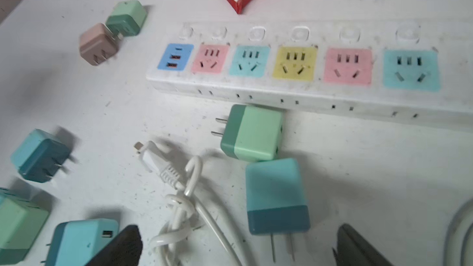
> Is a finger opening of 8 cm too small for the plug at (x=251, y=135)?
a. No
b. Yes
a
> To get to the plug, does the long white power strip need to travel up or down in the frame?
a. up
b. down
b
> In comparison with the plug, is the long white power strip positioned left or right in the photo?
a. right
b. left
a
